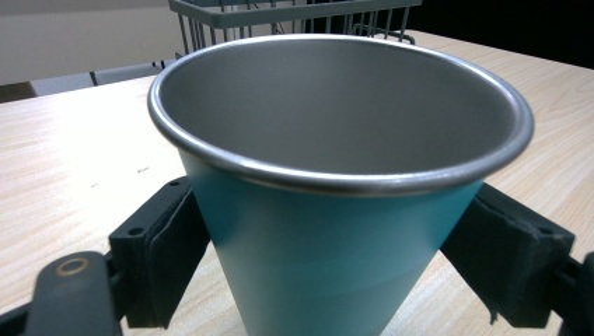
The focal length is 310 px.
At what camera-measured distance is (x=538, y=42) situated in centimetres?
78.9

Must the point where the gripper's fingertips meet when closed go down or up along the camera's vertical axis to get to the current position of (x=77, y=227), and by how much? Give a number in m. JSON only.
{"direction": "down", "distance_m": 0.029}

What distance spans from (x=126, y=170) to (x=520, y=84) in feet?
1.563

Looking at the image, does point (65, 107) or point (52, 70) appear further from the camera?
point (52, 70)

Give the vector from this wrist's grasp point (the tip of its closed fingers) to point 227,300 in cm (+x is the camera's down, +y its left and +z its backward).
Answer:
(5.8, 4.4, -3.7)

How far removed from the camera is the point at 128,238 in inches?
2.53

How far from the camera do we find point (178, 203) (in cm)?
8.1

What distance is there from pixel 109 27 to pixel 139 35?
0.381 feet

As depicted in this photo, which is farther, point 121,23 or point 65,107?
point 121,23

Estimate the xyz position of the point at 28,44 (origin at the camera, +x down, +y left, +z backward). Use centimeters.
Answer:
(-47.7, 102.9, -115.8)

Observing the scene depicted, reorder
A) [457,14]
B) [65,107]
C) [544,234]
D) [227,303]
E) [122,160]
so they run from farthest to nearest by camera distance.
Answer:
1. [457,14]
2. [65,107]
3. [122,160]
4. [227,303]
5. [544,234]

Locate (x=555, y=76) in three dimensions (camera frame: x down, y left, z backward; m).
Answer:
(-0.132, -0.370, -0.432)

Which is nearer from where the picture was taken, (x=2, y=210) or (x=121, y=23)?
(x=2, y=210)

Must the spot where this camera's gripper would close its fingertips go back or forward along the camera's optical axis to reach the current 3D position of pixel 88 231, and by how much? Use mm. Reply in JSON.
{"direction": "forward", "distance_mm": 68}

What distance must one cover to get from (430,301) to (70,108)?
366 millimetres

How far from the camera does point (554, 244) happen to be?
63 millimetres

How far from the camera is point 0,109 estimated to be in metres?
0.306

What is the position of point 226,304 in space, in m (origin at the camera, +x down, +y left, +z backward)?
(0.067, 0.035, -0.148)

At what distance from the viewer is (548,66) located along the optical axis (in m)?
0.466

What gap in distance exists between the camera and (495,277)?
74 mm

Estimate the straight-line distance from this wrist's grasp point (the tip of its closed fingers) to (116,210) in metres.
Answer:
0.153

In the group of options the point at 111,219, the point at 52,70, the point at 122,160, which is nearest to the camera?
the point at 111,219

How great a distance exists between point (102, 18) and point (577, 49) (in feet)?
5.253

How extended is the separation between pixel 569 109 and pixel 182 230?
0.439 meters

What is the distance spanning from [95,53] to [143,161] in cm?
137.8

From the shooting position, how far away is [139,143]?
0.863 feet

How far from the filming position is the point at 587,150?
27.6 centimetres
